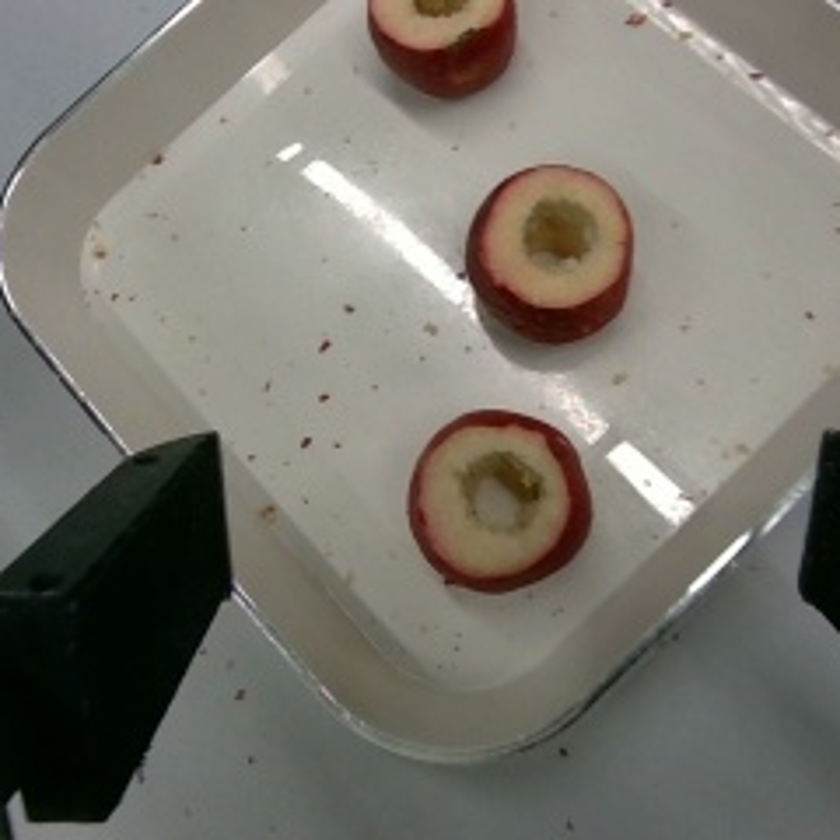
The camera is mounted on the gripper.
[INFO] width of the round apple slice @ (495, 498): 2.9 cm
[INFO] est. distance the round apple slice @ (495, 498) to the tray @ (243, 197): 8.4 cm
